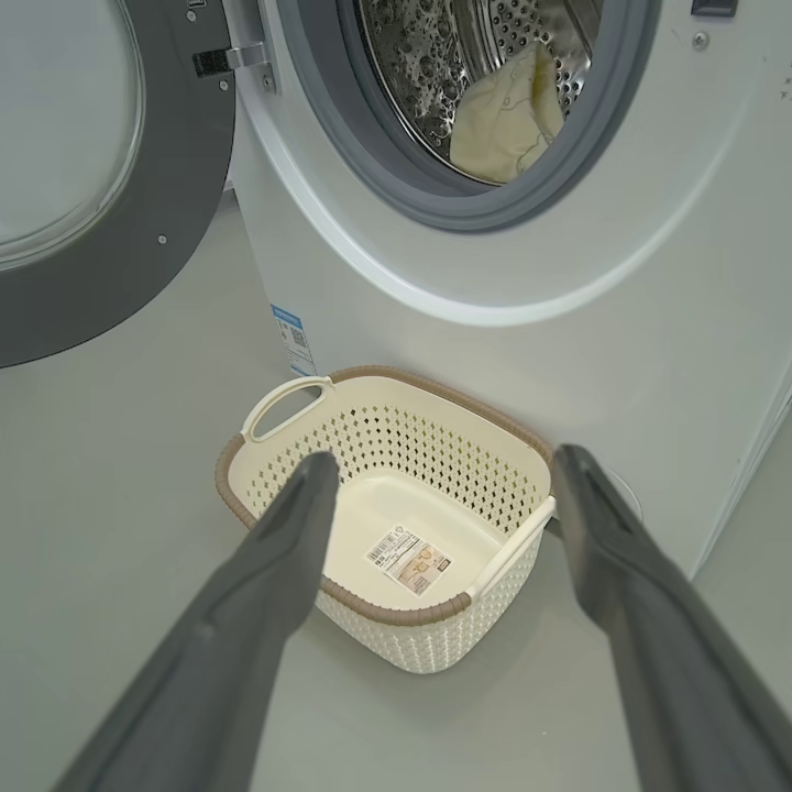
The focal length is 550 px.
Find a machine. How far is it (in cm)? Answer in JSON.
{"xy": [624, 307], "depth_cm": 37.3}
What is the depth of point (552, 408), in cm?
47.4
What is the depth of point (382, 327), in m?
0.571
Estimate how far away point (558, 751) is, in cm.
41.9
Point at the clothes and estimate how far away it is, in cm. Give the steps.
Position in the image: (504, 117)
Endpoints: (453, 164), (556, 82)
Size in pixels = √((556 - 453)² + (164 - 82)²) = 132 px
Physical size ≈ 12.4 cm
Distance from the camera = focal length · physical size / size in pixels = 550 · 12.4 / 132 = 51.7 cm
